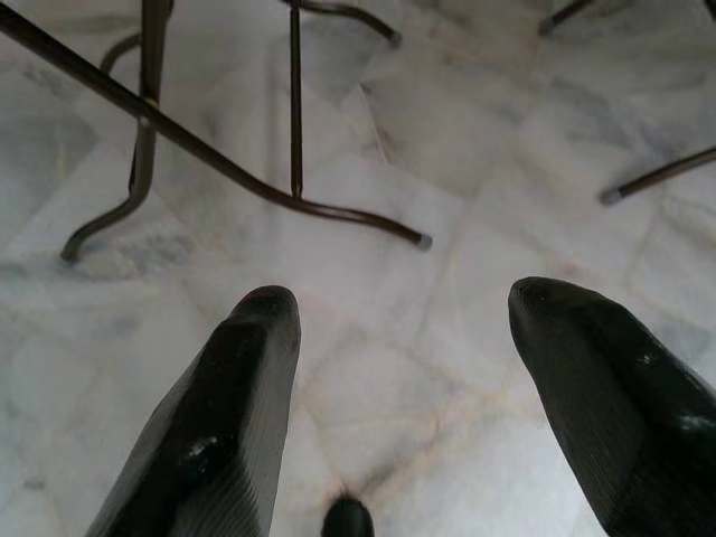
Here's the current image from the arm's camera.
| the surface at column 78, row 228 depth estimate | 29.8 inches |
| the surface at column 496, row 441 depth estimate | 25.6 inches |
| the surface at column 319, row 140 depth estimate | 34.1 inches |
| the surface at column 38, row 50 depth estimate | 15.6 inches |
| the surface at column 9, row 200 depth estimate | 33.9 inches |
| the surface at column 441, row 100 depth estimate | 34.6 inches |
